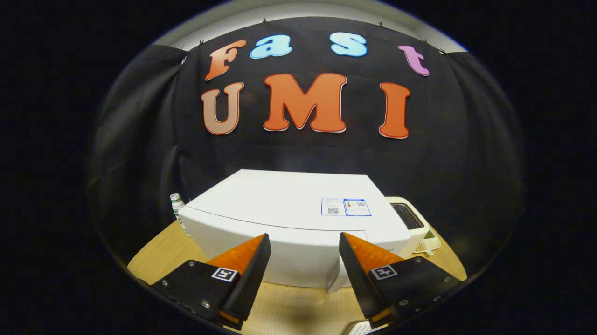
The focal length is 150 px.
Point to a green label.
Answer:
(177, 209)

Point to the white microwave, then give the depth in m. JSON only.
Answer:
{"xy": [289, 209], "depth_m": 0.241}

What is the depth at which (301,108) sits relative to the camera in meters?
0.582

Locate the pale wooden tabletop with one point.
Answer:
[289, 307]

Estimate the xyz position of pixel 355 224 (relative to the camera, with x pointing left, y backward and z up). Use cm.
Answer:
(-7.6, -19.8, -8.4)

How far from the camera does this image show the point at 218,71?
0.558 m

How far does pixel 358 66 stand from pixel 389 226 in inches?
28.11

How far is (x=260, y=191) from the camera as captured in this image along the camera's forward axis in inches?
11.84

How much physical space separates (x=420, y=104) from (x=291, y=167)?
2.382 ft

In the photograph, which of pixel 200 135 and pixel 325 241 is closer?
pixel 325 241

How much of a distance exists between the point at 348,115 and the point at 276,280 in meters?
0.684

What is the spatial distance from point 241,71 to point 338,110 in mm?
548

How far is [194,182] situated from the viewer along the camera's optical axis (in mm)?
836

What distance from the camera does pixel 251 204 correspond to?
0.254 meters

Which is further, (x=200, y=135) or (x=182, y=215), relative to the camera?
(x=200, y=135)

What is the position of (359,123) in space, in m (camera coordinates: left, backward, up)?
(-0.232, -0.570, 0.238)

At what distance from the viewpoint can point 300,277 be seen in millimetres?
229

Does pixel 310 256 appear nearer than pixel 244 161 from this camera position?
Yes

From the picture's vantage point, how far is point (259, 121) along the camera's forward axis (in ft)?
2.059

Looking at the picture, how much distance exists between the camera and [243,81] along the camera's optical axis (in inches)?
22.43

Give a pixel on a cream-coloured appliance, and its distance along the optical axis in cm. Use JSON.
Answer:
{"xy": [412, 216], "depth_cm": 31.8}
